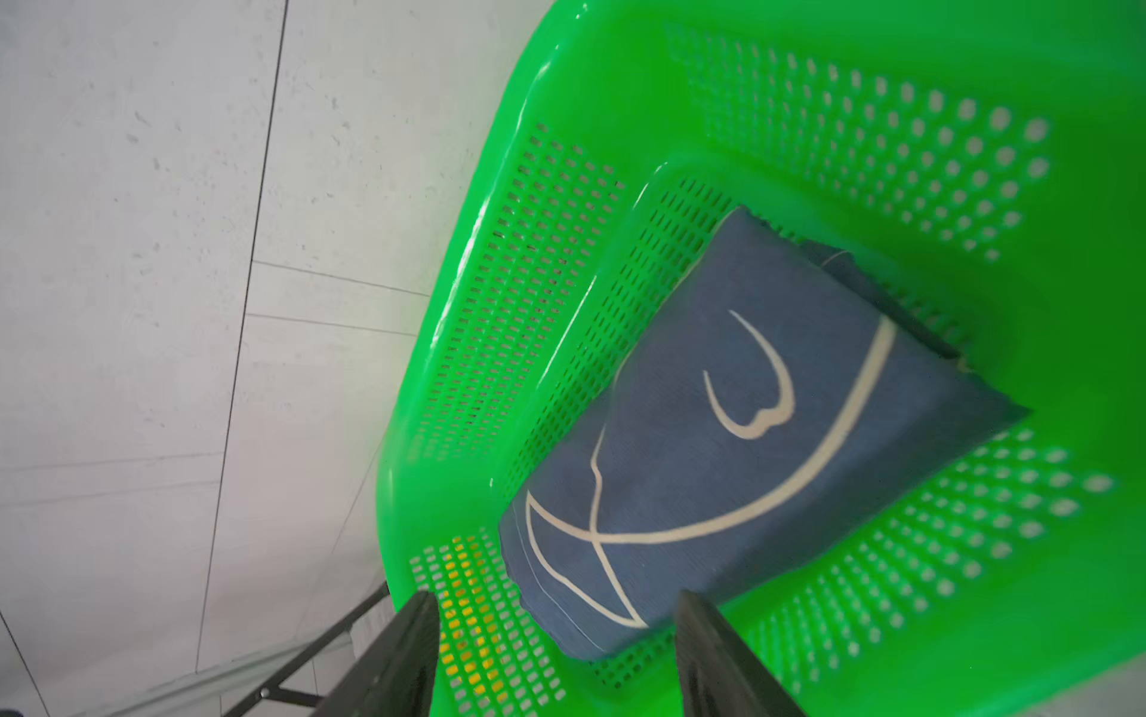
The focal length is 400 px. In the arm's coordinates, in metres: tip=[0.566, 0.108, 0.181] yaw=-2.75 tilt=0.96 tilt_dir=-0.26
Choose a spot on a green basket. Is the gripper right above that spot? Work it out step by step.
Green basket: pixel (806, 94)
Spot straight below the gripper: (755, 517)
Error right in the image ~ 0.027 m
Error up in the image ~ 0.147 m
Image right, in the arm's axes = (cos(yaw), sin(yaw)) = (cos(-2.75), sin(-2.75)) = (-0.924, -0.382)
Image up, in the arm's axes = (-sin(yaw), cos(yaw)) = (0.382, -0.924)
Move = error right * image right + error up * image up = 0.027 * (-0.924, -0.382) + 0.147 * (0.382, -0.924) = (0.031, -0.146) m
Target = tip + move = (0.566, 0.108) + (0.031, -0.146) = (0.597, -0.038) m
Length of the move = sqrt(0.031**2 + (-0.146)**2) = 0.149 m
Lined up (within 0.02 m)? 0.149 >= 0.02, so no
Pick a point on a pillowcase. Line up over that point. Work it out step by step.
Pillowcase: pixel (743, 448)
Spot straight below the gripper: (755, 517)
Error right in the image ~ -0.003 m
Error up in the image ~ 0.027 m
Image right, in the arm's axes = (cos(yaw), sin(yaw)) = (cos(-2.75), sin(-2.75)) = (-0.924, -0.382)
Image up, in the arm's axes = (-sin(yaw), cos(yaw)) = (0.382, -0.924)
Move = error right * image right + error up * image up = -0.003 * (-0.924, -0.382) + 0.027 * (0.382, -0.924) = (0.013, -0.024) m
Target = tip + move = (0.566, 0.108) + (0.013, -0.024) = (0.579, 0.084) m
Length of the move = sqrt(0.013**2 + (-0.024)**2) = 0.027 m
Lined up to begin with (within 0.02 m)? 0.027 >= 0.02, so no
